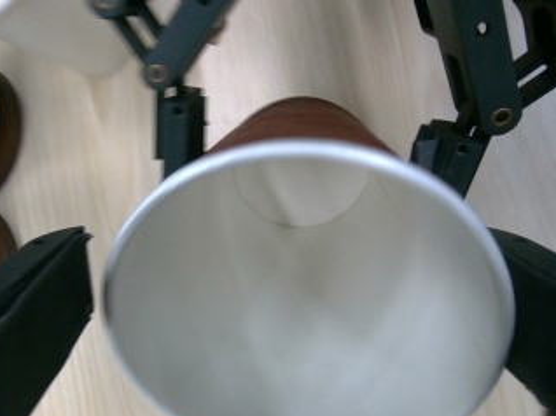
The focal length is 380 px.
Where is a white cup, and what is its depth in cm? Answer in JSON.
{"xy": [329, 312], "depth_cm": 11.9}
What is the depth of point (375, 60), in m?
0.201
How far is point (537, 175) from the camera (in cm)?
17.7
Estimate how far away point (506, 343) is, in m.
0.071
